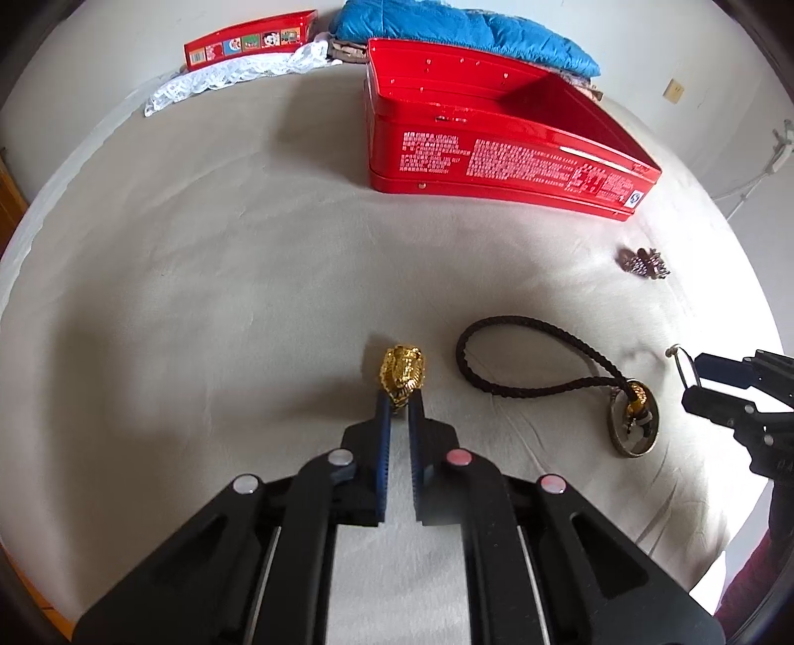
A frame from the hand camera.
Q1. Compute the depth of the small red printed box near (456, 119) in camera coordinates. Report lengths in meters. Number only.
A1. 0.140

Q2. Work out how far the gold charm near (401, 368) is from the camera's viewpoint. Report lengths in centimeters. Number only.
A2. 12.8

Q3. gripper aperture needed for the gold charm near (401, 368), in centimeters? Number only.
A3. 1.9

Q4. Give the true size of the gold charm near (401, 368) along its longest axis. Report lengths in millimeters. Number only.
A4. 27

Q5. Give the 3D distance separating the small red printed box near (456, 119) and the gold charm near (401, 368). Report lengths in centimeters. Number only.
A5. 13.7

